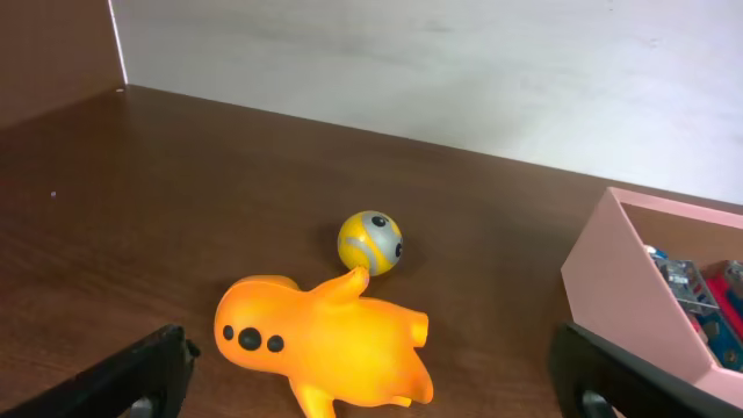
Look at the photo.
the yellow toy at (333, 338) distance from fingertips = 13.5 centimeters
